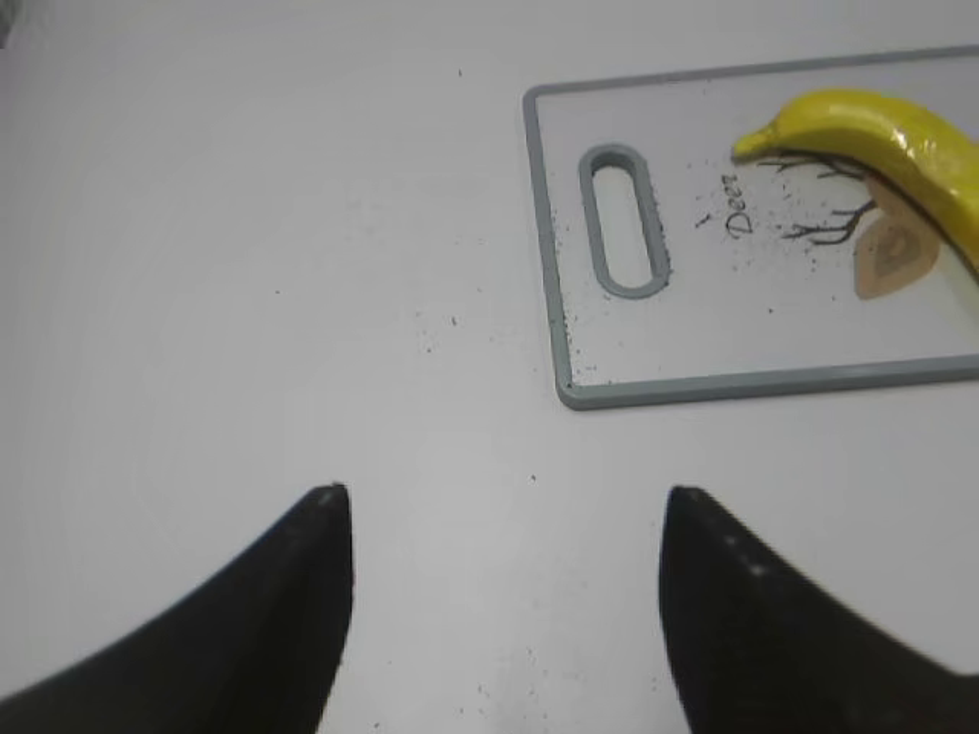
Relative to where the hand is now, is the board at pixel (721, 381) left or right?
Answer:
right
Along the approach direction, how far must the gripper still advance to reach the board at pixel (721, 381)? [m]
Answer:
0.239
